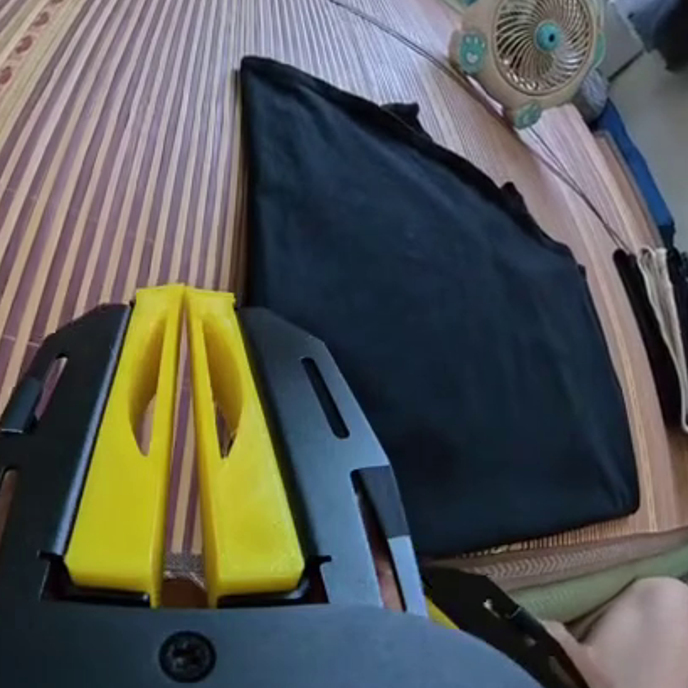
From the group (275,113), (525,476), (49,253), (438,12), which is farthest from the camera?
(438,12)

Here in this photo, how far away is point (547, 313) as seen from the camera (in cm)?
66.0

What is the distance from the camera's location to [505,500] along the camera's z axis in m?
0.473

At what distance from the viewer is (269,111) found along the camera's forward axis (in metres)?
0.404

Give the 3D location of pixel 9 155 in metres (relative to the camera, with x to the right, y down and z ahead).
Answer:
(-0.208, -0.122, 0.232)

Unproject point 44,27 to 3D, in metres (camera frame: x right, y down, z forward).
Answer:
(-0.237, -0.275, 0.287)

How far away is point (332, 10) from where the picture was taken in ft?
2.252

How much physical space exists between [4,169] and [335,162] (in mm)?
297

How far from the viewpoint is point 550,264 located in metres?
0.745

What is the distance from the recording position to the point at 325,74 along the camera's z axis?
547 mm

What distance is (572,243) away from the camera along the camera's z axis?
964 mm

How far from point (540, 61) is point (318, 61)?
717 mm

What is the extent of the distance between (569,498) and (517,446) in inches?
5.58

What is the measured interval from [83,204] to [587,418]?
2.191 feet

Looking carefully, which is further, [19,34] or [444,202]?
[444,202]

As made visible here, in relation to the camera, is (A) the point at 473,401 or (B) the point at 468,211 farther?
(B) the point at 468,211

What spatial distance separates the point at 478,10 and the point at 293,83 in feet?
2.402

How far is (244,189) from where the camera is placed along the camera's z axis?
0.370 meters

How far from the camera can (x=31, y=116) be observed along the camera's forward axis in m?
0.252

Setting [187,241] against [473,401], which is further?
[473,401]

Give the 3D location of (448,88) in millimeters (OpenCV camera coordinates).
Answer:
(230, -475, 849)

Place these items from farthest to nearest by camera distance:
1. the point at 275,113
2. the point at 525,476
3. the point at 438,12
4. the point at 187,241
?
the point at 438,12
the point at 525,476
the point at 275,113
the point at 187,241

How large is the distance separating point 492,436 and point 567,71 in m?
0.977
